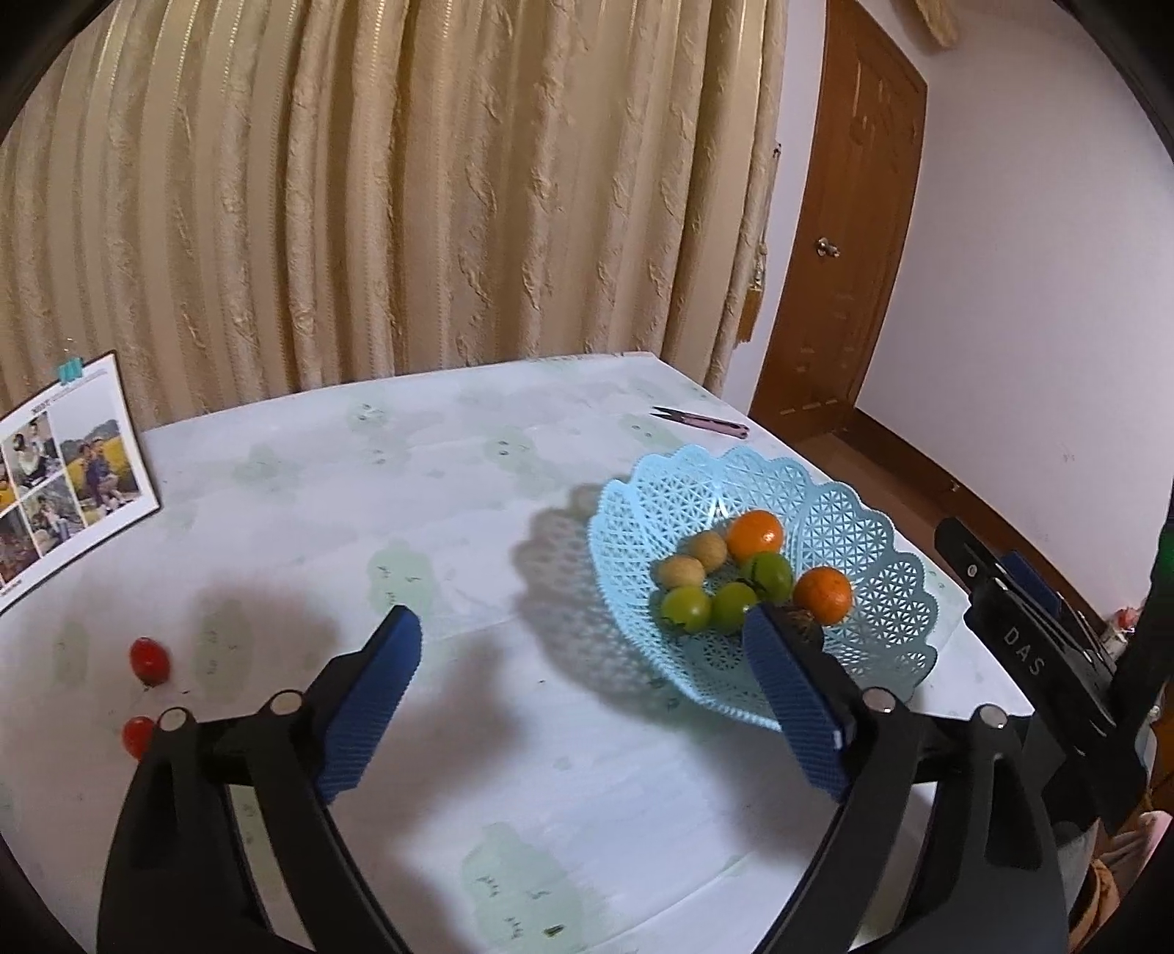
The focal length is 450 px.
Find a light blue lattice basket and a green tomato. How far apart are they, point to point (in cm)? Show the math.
Light blue lattice basket: pixel (682, 494), depth ≈ 30.5 cm
Green tomato: pixel (687, 604), depth ≈ 23.3 cm
Offset in the image plane ≈ 5.9 cm
Depth offset = 30.5 - 23.3 = 7.2 cm
Total distance = √(offset in the image plane² + depth offset²) = √(5.9² + 7.2²) = 9.3 cm
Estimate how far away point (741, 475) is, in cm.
31.4
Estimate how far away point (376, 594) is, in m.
0.24
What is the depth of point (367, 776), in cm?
15.7
